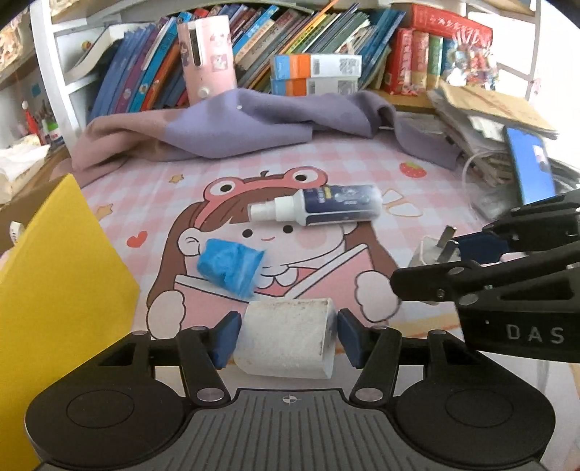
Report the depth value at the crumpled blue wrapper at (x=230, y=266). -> 0.195 m
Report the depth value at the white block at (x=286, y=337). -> 0.129 m
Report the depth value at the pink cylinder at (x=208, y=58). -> 0.313 m
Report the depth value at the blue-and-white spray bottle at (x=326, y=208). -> 0.223 m
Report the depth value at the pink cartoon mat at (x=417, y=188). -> 0.282 m
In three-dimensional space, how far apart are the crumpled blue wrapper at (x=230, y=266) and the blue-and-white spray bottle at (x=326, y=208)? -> 0.092 m
